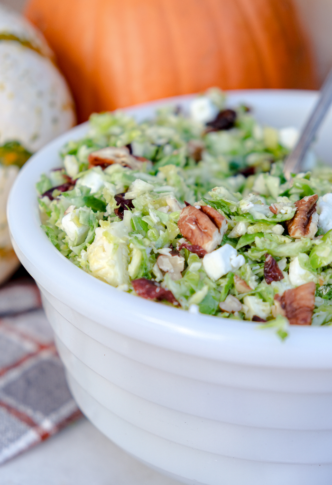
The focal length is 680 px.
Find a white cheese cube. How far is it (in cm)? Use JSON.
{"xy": [222, 262], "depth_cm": 24.5}
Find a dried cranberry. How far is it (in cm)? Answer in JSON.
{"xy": [152, 290], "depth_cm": 23.9}
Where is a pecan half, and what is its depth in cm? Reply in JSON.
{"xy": [115, 158], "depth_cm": 32.1}
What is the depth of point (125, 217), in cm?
26.7
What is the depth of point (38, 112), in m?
0.41
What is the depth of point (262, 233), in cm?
26.0
